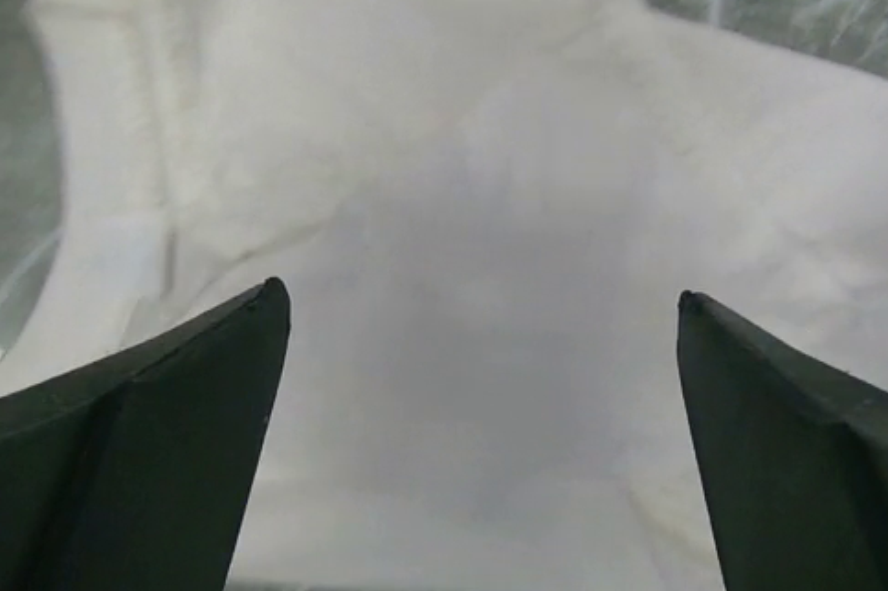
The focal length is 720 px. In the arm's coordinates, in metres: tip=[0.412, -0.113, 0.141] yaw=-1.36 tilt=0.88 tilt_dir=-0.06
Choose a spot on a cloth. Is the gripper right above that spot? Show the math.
Cloth: pixel (485, 160)
Where the gripper would land: (389, 250)
Gap right in the image ≈ 0.036 m
Gap up in the image ≈ 0.035 m
Image right, in the arm's axes = (cos(yaw), sin(yaw)) = (cos(-1.36), sin(-1.36)) = (0.209, -0.978)
Image up, in the arm's axes = (-sin(yaw), cos(yaw)) = (0.978, 0.209)
Move = gap right × image right + gap up × image up = 0.036 × (0.209, -0.978) + 0.035 × (0.978, 0.209) = (0.042, -0.028) m
Goal = tip + move = (0.412, -0.113) + (0.042, -0.028) = (0.454, -0.141) m
Length of the move = √(0.042² + (-0.028)²) = 0.050 m
Lined up (within 0.02 m)? 0.050 ≥ 0.02, so no
